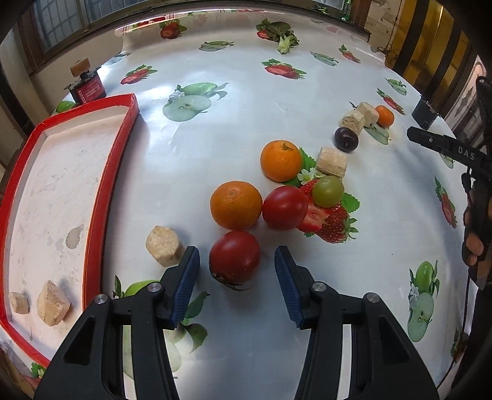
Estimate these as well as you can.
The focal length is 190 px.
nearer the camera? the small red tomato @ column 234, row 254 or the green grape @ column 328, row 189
small red tomato

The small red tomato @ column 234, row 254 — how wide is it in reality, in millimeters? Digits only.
29

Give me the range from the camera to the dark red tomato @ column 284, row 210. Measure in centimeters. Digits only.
12.0

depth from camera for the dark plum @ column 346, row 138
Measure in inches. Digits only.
6.5

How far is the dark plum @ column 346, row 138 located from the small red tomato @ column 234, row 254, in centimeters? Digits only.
16.2

